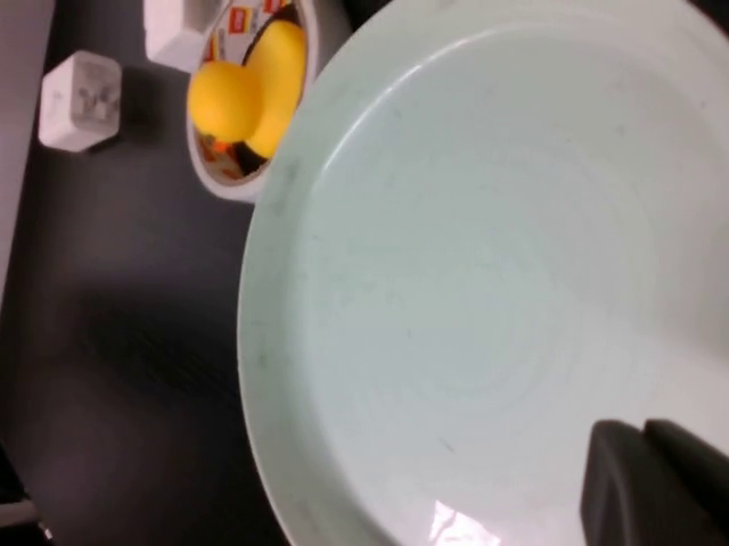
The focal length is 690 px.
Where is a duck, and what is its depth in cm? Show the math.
Location: (244, 85)
Endpoints: (231, 145), (259, 35)
Size in pixels = sqrt((259 - 231)**2 + (145 - 35)**2) = 114 px
True size ~ 4.6 cm
Distance = focal length * true size / size in pixels = 690 * 4.6 / 114 = 27.8 cm
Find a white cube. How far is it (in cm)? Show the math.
Location: (81, 97)
Endpoints: (78, 152), (82, 51)
Size in pixels = sqrt((82 - 78)**2 + (152 - 51)**2) = 101 px
True size ~ 6.1 cm
Distance = focal length * true size / size in pixels = 690 * 6.1 / 101 = 41.7 cm
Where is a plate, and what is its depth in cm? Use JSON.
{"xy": [490, 273], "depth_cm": 21.6}
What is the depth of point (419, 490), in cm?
23.0
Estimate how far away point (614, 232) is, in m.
0.188
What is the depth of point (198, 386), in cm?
33.0
